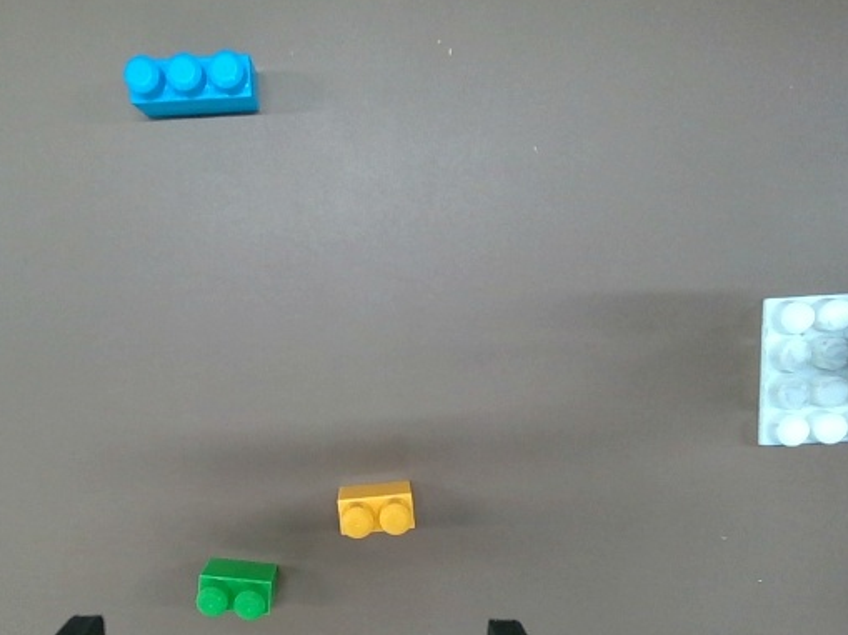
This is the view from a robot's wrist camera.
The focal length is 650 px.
(1) A sideways reach starts at the yellow block @ [370, 507] and ends at the green brick @ [240, 585]. Which image direction is that, right or left?
Solution: Left
(2) If the green brick @ [240, 585] were moved to the opposite side of the gripper, would it then be to the right of the gripper from the camera's view?
Solution: Yes
